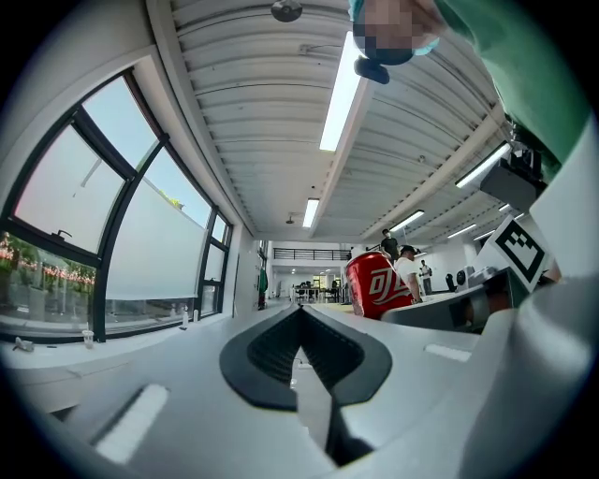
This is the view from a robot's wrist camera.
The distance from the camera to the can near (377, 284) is 0.13 meters.
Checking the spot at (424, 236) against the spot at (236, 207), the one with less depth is the spot at (236, 207).
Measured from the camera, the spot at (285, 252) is 5.22 meters away.
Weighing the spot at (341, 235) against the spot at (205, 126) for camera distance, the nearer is the spot at (205, 126).
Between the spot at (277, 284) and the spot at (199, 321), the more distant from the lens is the spot at (277, 284).
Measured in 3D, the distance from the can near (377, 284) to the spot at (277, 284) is 5.29 meters.
